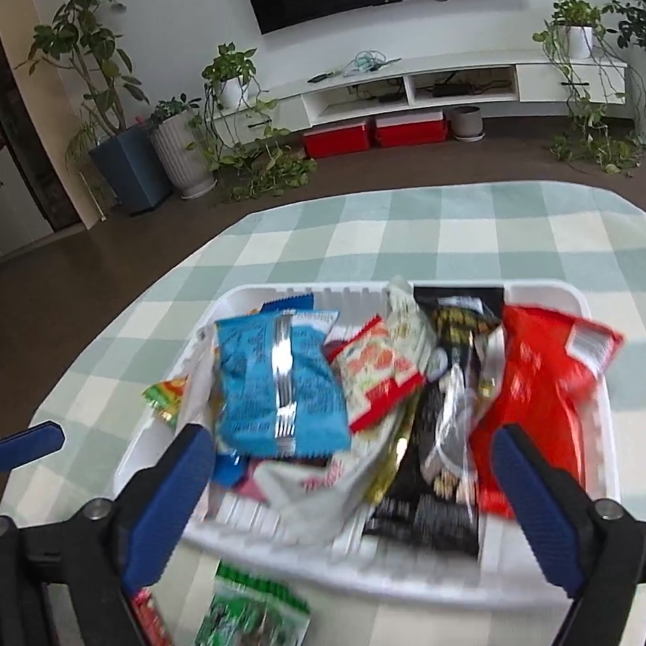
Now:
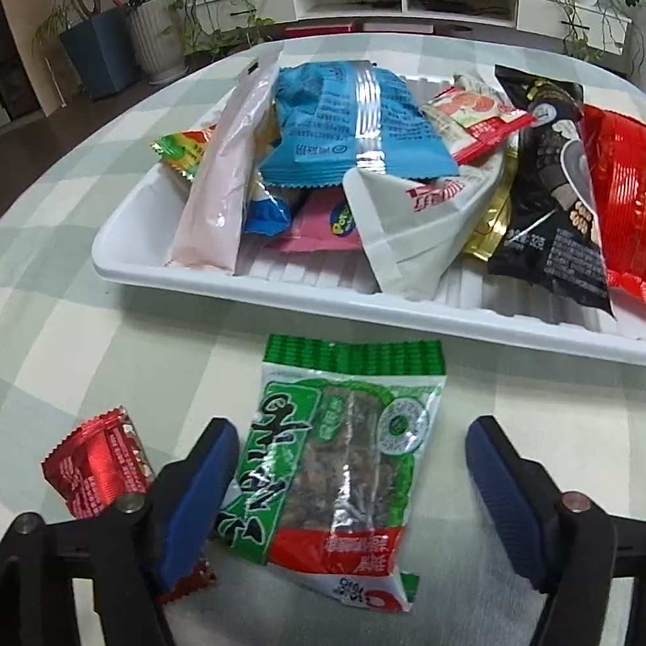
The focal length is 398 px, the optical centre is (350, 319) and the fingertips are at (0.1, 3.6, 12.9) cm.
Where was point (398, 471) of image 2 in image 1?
out of view
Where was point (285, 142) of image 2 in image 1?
[226, 417]
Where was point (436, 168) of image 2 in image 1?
[333, 444]
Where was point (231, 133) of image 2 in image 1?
[192, 400]
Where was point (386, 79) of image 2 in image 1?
[302, 346]
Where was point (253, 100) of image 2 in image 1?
[205, 369]
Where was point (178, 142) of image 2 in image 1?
[162, 392]
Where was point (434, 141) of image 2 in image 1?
[337, 412]
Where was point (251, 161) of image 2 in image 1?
[211, 422]
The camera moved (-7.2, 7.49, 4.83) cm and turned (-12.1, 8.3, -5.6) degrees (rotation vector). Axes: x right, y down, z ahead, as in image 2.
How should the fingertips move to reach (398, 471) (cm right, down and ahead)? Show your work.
Same point in image 1: out of view, so can't triangulate
Estimated depth ~ 9.5 cm
Right of the camera ~ 1.2 cm
Down from the camera ~ 3.8 cm
Offset = (right, down, depth) - fingertips = (1.2, 3.8, 9.5) - (0.1, 3.6, 12.9) = (1.1, 0.2, -3.4) cm
Would closing now pinch that exact spot? maybe
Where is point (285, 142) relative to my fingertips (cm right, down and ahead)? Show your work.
Same point in image 1: (226, 417)
Lens distortion: too large to triangulate
Estimated depth ~ 14.8 cm
Right of the camera ~ -2.7 cm
Down from the camera ~ -7.2 cm
Offset = (right, down, depth) - fingertips = (-2.7, -7.2, 14.8) - (0.1, 3.6, 12.9) = (-2.8, -10.8, 1.9) cm
Would closing now pinch that exact spot? no
